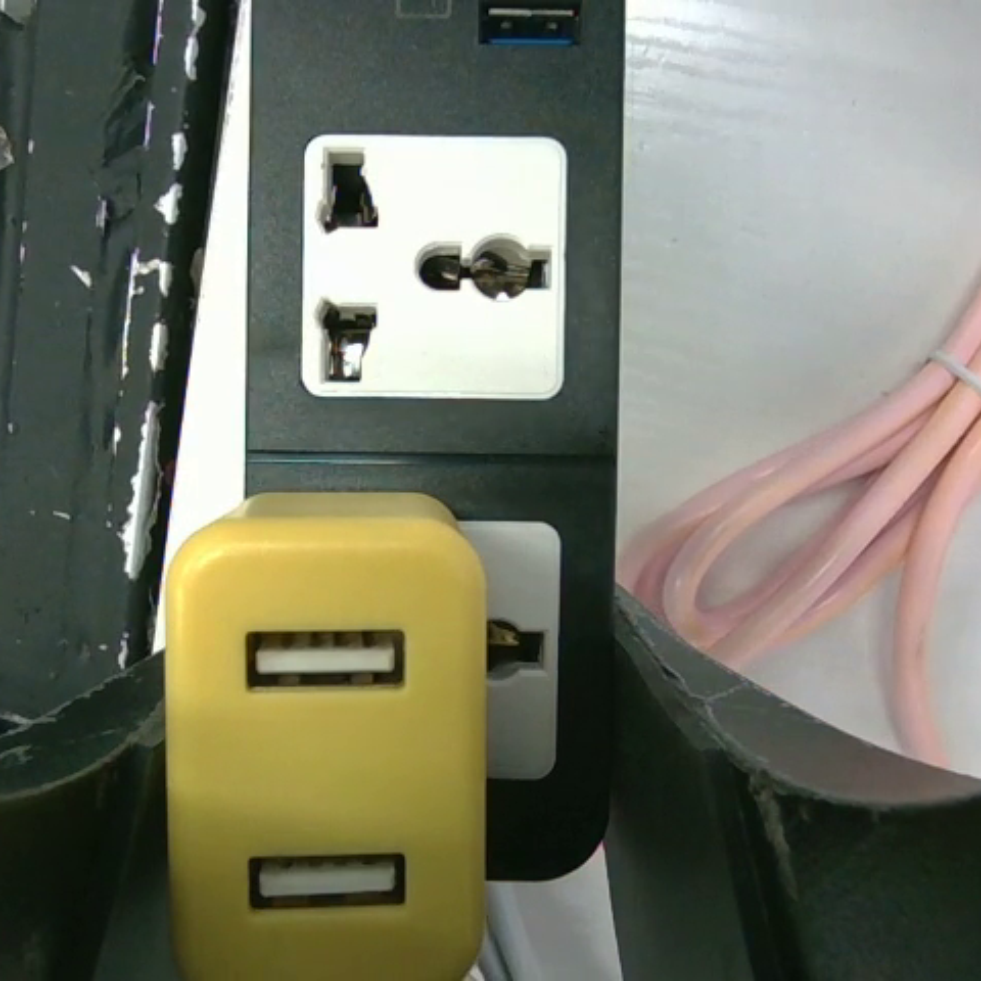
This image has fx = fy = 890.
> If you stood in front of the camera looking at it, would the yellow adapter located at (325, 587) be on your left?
no
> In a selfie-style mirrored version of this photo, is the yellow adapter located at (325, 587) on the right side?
yes
